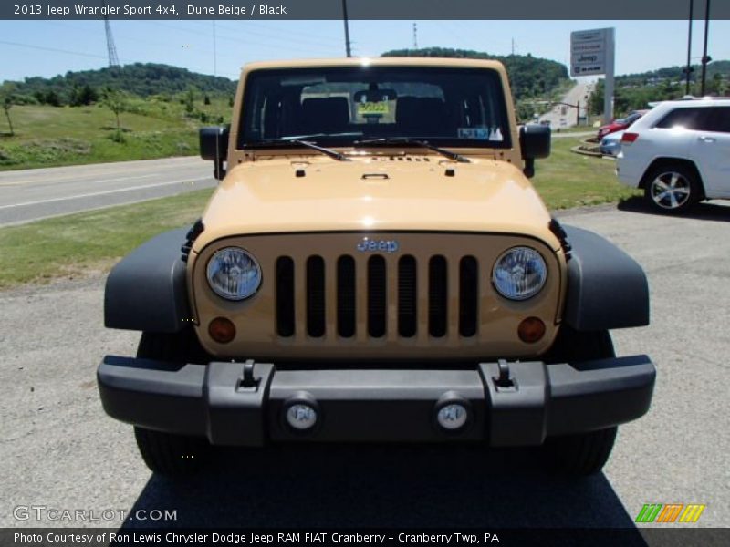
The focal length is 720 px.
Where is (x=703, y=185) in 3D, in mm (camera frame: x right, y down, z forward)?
(4959, -1292, 10492)

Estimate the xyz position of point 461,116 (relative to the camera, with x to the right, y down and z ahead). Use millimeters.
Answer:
(553, -904, 4109)

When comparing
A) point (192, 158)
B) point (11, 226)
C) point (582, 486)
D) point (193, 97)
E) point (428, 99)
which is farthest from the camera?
point (193, 97)

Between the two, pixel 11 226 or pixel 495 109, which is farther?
pixel 11 226

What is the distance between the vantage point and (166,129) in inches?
1640

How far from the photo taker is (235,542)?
2809 mm

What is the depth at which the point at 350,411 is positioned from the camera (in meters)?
2.45

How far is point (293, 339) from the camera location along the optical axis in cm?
270

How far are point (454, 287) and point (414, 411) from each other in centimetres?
49

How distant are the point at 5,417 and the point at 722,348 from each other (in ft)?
14.9

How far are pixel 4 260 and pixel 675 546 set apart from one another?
7424mm

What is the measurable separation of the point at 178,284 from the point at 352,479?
4.06 feet

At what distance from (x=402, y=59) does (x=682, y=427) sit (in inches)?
101

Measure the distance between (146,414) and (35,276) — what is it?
5261 millimetres

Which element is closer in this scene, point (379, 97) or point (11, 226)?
point (379, 97)

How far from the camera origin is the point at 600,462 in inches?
121

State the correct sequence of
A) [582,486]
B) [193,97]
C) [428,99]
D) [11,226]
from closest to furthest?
1. [582,486]
2. [428,99]
3. [11,226]
4. [193,97]

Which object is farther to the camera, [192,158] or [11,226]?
[192,158]

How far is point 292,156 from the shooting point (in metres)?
3.98

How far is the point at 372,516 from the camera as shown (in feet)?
9.73

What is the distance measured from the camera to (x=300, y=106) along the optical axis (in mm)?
4125

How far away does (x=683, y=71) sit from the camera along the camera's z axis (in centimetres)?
4528

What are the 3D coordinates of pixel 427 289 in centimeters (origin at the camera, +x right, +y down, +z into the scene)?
(23, 6, 263)
